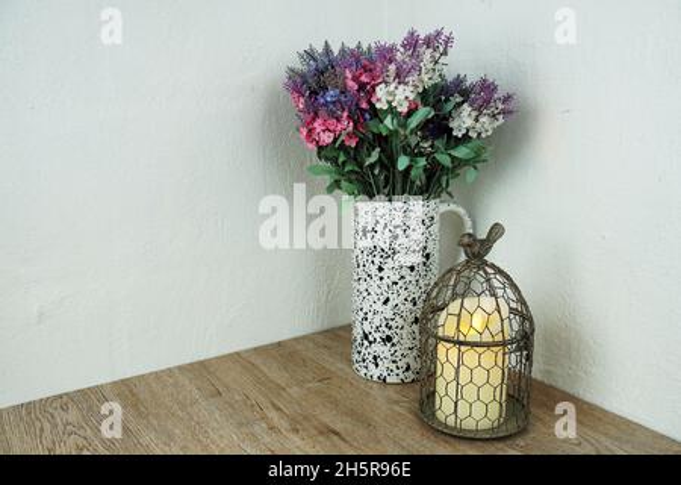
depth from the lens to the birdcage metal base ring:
101.8 cm
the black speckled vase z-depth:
113.3 cm
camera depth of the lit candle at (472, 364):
100.7 cm
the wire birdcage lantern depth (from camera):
99.8 cm
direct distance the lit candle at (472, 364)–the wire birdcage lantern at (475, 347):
2.3 cm
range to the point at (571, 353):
110.9 cm
